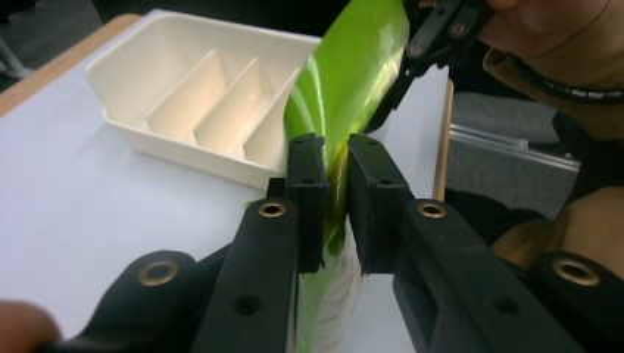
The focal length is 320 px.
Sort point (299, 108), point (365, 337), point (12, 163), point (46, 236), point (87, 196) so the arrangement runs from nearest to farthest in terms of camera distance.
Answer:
1. point (299, 108)
2. point (365, 337)
3. point (46, 236)
4. point (87, 196)
5. point (12, 163)

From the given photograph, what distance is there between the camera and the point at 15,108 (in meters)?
0.396

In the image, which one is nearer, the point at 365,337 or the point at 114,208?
the point at 365,337

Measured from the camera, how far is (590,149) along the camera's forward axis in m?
0.340

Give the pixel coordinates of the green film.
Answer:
[336, 158]

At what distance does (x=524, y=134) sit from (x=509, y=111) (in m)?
0.148

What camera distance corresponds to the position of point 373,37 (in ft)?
0.451

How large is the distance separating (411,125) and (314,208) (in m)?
0.329

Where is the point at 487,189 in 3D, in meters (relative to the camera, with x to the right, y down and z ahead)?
(0.625, 0.044, 1.131)

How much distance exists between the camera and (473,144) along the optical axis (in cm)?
125.9

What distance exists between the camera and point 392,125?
0.383 meters

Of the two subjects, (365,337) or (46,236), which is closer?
(365,337)

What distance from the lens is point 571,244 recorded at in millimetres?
293

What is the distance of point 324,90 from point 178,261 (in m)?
0.078

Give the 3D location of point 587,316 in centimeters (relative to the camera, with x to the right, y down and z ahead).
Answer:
(4.5, 2.3, 5.2)

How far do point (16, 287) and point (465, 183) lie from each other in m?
1.197

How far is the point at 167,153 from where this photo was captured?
324 millimetres

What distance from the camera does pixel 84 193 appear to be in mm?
318
